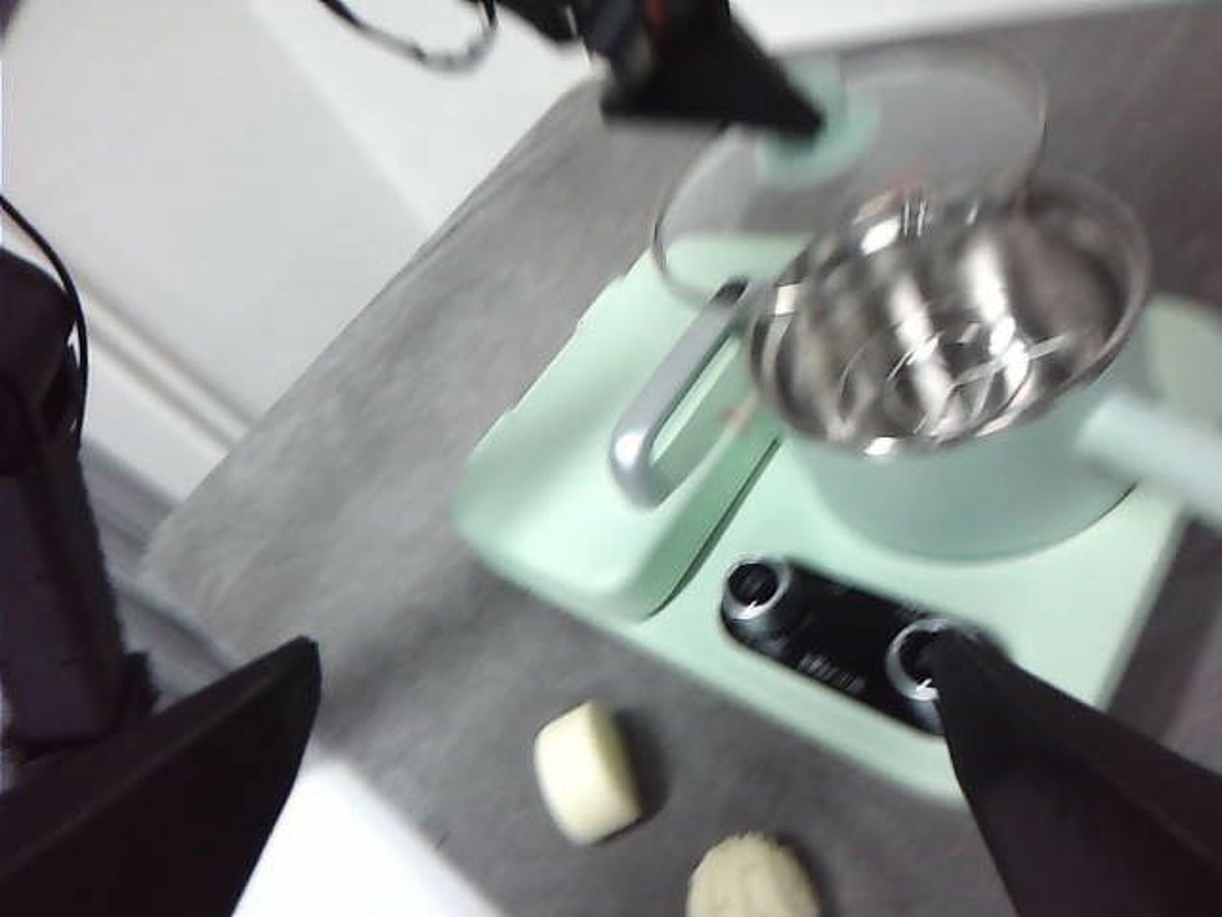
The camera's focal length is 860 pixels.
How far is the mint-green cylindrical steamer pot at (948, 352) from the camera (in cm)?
36.3
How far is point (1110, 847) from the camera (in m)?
0.084
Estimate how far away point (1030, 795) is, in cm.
9.7
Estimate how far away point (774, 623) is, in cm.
38.1
